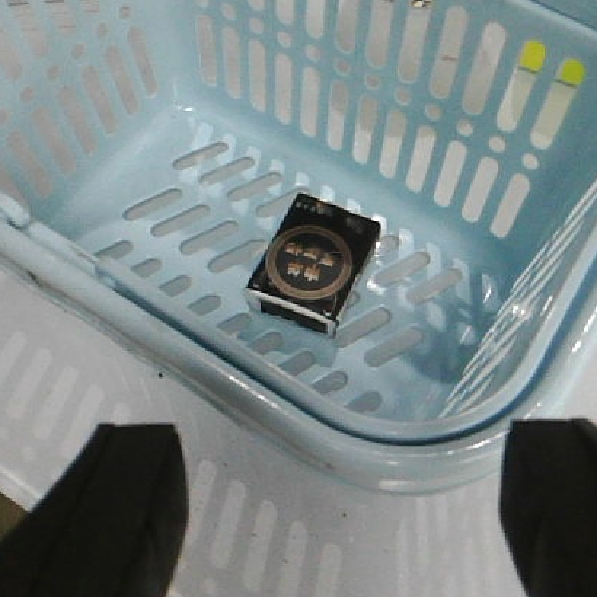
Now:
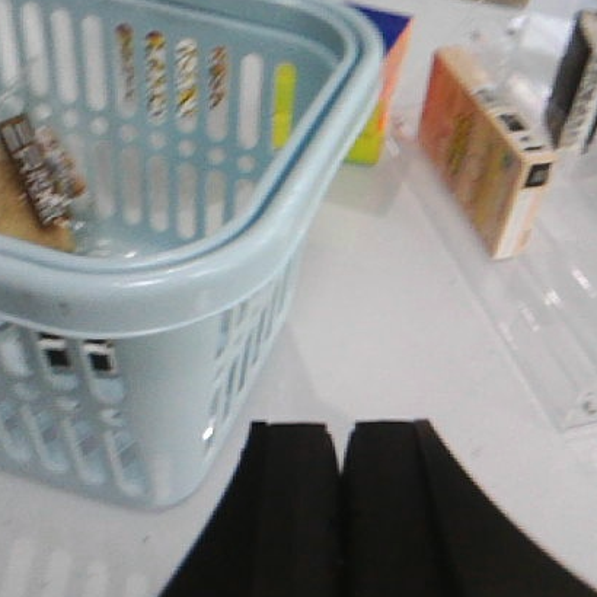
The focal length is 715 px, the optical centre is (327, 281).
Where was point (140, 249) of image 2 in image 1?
[359, 191]
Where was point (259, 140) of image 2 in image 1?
[521, 126]
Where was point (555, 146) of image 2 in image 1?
out of view
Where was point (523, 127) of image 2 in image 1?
out of view
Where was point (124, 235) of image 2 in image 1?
[345, 172]
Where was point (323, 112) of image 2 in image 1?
out of view
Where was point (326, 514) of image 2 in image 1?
on the gripper
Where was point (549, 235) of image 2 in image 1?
out of view
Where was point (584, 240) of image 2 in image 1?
out of view
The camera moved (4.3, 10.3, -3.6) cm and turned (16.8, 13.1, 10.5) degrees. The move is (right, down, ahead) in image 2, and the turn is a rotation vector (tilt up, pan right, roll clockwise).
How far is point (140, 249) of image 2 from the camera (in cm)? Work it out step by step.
In image 1: (359, 191)
Lens distortion: small
Without the rotation = (359, 191) rotated by (-16.8, -13.1, -10.5) degrees = (196, 413)
Parallax in y = 413 - 249 = 164 px
Pixels from centre = 413 - 281 = 132 px
Depth = (focal length · move down - pixels from centre · move ahead) / parallax = (715 · 10.3 - 132 · (-3.6)) / 164 = (7364.5 - (-475.2)) / 164 = 7839.7 / 164 = 47.8 cm
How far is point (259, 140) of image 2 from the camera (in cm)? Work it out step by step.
In image 1: (521, 126)
Lens distortion: small
Without the rotation = (521, 126) rotated by (-16.8, -13.1, -10.5) degrees = (339, 323)
Parallax in y = 323 - 140 = 183 px
Pixels from centre = 323 - 281 = 42 px
Depth = (focal length · move down - pixels from centre · move ahead) / parallax = (715 · 10.3 - 42 · (-3.6)) / 183 = (7364.5 - (-151.2)) / 183 = 7515.7 / 183 = 41.1 cm
